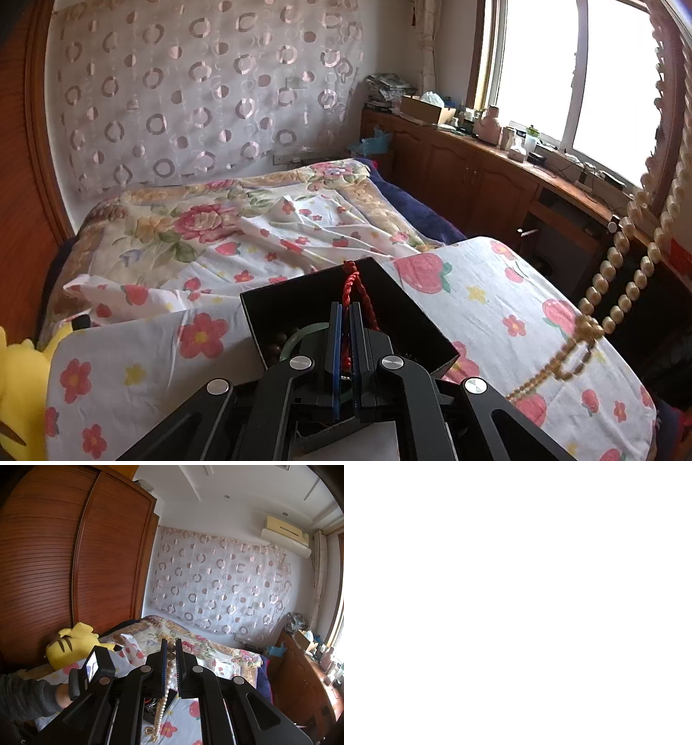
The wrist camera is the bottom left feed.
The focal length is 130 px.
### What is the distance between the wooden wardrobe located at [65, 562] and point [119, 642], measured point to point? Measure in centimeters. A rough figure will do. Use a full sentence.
Between the wooden wardrobe located at [65, 562] and point [119, 642], the distance is 73cm.

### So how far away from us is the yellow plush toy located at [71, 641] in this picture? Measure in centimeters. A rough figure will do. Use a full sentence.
The distance between the lens and the yellow plush toy located at [71, 641] is 63cm.

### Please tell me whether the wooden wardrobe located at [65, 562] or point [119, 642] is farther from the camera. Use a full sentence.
Seen from the camera, of the wooden wardrobe located at [65, 562] and point [119, 642] the further one is point [119, 642].

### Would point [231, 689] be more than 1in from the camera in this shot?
yes

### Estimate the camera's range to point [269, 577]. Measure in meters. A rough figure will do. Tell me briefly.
Point [269, 577] lies at roughly 1.50m from the camera.

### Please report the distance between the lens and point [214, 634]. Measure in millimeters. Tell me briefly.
Point [214, 634] lies at roughly 2071mm from the camera.

